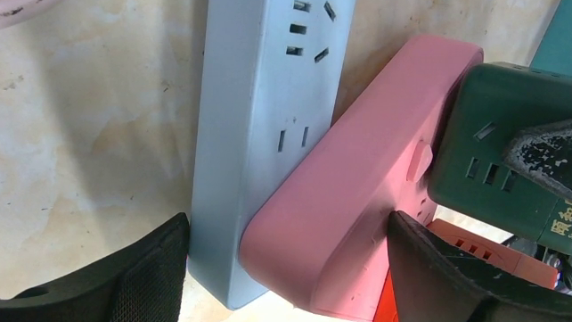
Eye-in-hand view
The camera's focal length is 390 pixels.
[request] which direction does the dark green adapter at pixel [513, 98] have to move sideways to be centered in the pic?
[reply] left
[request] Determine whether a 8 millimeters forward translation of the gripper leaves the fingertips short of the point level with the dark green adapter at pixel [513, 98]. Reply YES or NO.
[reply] YES
